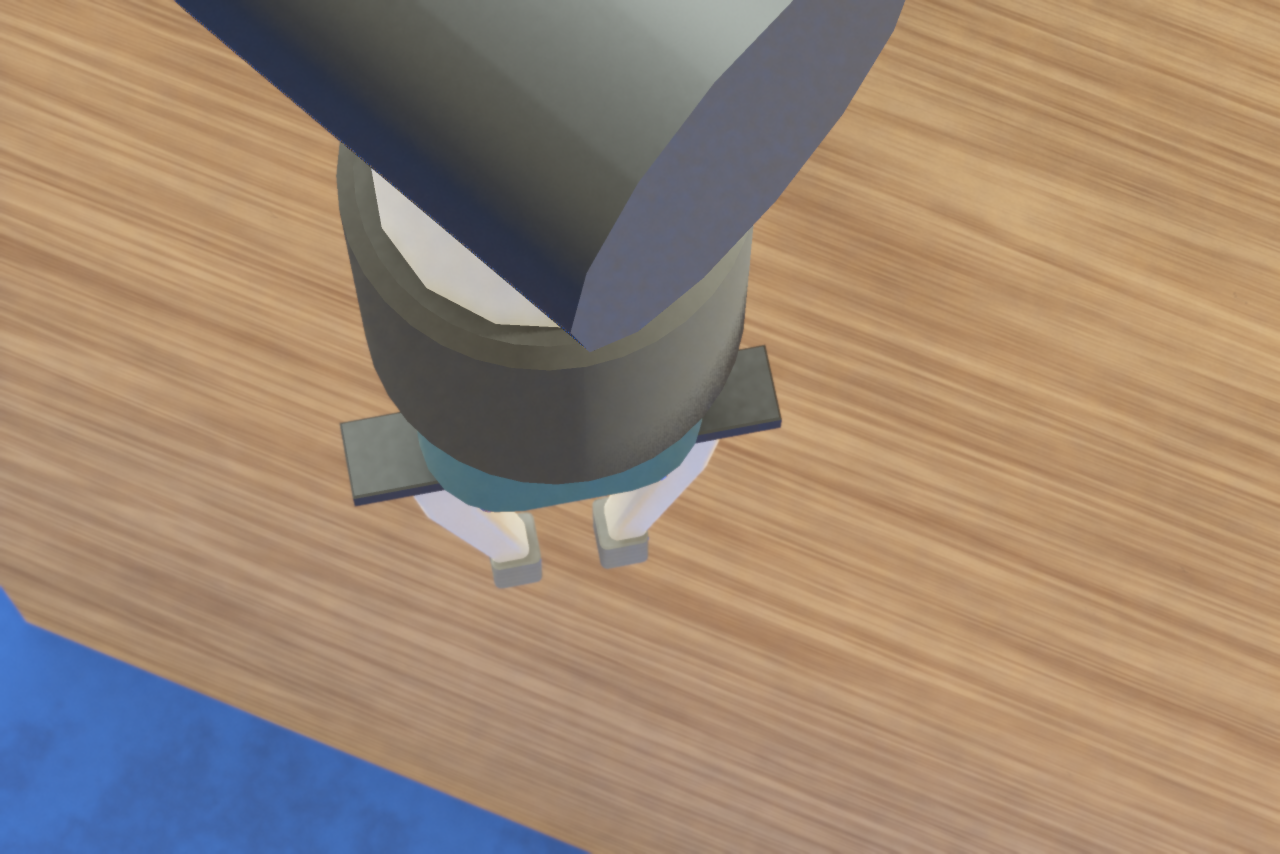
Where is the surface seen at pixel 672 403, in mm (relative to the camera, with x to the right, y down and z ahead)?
(6, -4, 590)

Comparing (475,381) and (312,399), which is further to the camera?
(312,399)

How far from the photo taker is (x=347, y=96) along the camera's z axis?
1.564 ft

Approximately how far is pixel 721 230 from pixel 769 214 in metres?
0.297

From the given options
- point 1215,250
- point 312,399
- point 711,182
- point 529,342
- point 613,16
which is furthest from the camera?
point 312,399

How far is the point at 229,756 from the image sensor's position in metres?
1.742

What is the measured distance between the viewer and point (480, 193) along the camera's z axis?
469mm

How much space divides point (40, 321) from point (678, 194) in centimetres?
73.2

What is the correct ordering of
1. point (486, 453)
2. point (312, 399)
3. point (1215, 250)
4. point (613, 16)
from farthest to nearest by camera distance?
point (312, 399) > point (1215, 250) > point (486, 453) > point (613, 16)

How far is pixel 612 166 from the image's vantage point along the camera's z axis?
0.454 m

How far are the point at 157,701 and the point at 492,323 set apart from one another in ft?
4.035

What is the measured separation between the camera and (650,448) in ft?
1.985

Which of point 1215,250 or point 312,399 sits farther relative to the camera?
point 312,399

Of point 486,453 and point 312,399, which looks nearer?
point 486,453

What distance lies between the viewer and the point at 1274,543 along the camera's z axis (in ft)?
2.874

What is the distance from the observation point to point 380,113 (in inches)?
18.64

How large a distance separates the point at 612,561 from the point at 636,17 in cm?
32.1

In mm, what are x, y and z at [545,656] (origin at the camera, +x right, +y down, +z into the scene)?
(-37, 90, 1345)

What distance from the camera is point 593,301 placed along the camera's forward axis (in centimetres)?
47.6

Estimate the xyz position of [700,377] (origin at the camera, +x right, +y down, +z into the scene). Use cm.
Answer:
(1.0, -0.9, 59.1)

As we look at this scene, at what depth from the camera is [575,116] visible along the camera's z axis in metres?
0.455

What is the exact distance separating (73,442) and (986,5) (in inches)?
29.03

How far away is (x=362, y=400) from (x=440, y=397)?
1.717 feet
